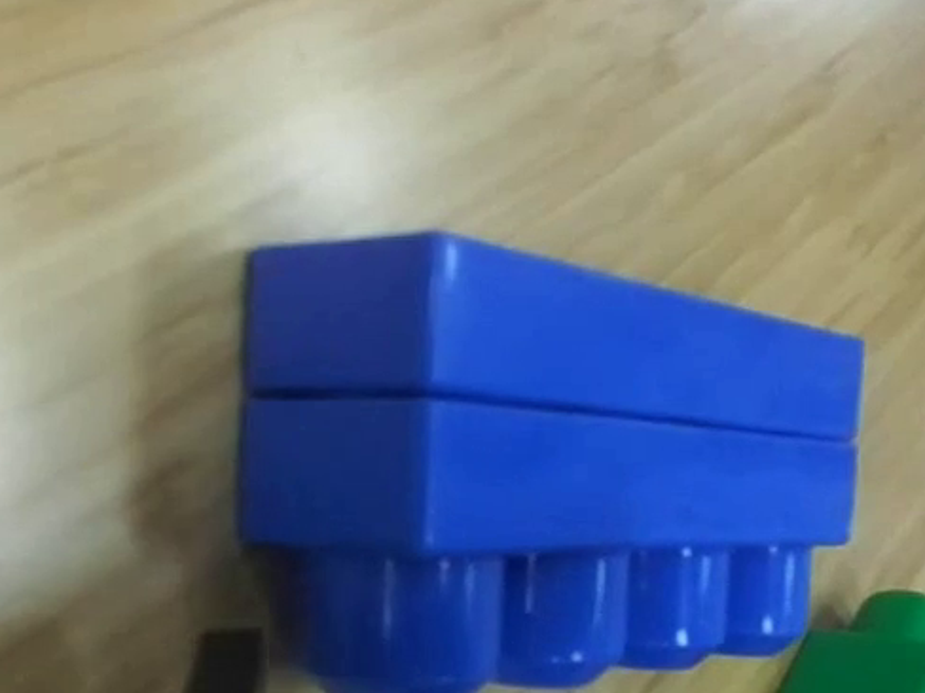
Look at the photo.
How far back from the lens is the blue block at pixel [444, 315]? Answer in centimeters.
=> The blue block at pixel [444, 315] sits about 16.9 cm away.
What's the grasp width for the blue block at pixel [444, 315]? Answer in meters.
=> That'd be about 0.019 m.
